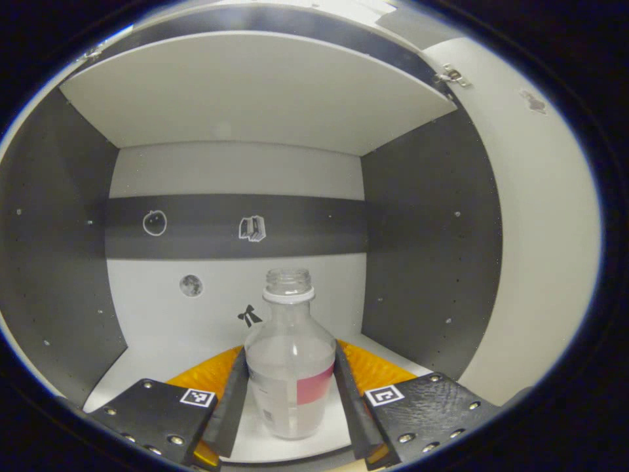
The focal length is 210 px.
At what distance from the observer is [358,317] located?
1.422 feet

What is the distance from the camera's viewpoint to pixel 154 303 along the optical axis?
0.265 m

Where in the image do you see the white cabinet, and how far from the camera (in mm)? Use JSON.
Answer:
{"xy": [257, 99], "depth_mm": 215}

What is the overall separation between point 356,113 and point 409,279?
31.1 cm

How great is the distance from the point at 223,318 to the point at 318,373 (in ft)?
0.876

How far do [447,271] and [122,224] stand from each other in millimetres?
520

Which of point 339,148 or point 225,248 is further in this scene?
point 339,148

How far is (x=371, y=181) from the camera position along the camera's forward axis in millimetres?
415

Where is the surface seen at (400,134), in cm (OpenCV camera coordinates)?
(16.4, -20.7, 31.6)

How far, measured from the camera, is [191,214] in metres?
0.297

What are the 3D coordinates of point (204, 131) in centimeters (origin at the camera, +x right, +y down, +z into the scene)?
(-17.6, -20.3, 27.5)

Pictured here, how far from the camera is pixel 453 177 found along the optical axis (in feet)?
0.781

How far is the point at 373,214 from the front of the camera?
415mm

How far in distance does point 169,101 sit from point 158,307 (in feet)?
1.227

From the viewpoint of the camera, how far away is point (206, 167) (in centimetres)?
30.6

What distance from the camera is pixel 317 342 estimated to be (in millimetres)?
124

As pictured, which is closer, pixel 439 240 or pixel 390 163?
pixel 439 240

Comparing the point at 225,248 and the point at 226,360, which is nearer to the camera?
the point at 226,360
